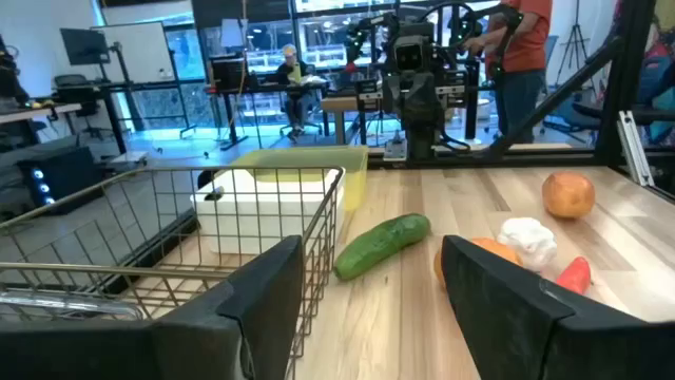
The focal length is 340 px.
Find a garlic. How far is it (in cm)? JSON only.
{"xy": [525, 235], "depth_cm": 37.5}
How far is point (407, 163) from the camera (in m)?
0.741
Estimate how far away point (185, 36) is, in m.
4.072
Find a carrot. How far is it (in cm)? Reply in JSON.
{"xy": [573, 280], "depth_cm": 33.0}
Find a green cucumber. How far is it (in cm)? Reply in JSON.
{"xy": [402, 231], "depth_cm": 43.0}
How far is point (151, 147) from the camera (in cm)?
393.3
